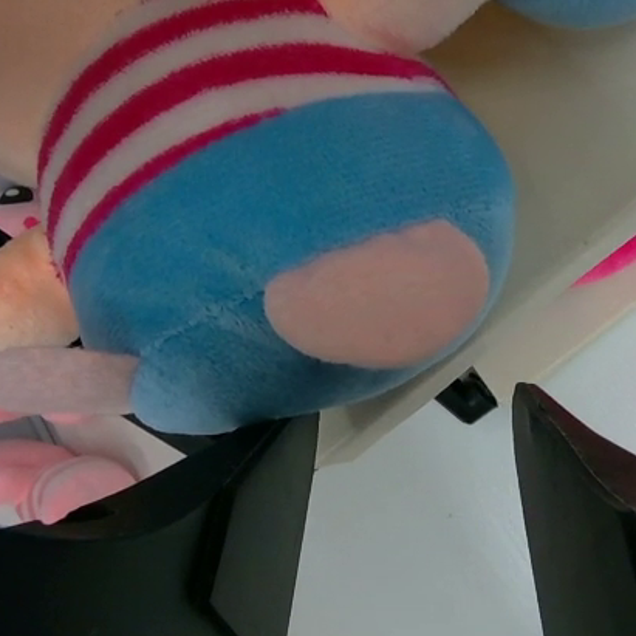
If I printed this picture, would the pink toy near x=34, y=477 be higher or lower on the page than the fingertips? Lower.
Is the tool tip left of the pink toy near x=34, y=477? Nope.
